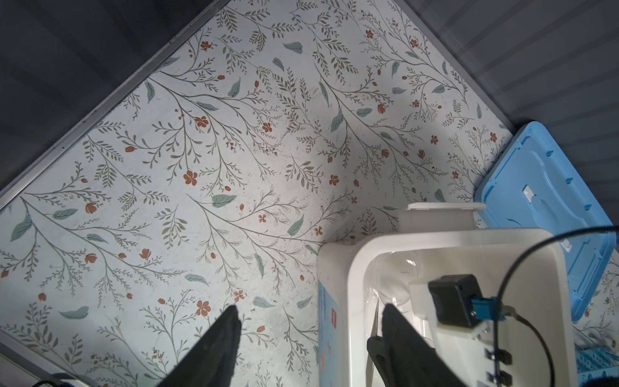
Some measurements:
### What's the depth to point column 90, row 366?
25.5 cm

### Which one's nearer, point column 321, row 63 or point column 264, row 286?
Point column 264, row 286

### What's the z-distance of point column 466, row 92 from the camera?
43.3 cm

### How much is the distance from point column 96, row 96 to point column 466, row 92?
62.5 cm

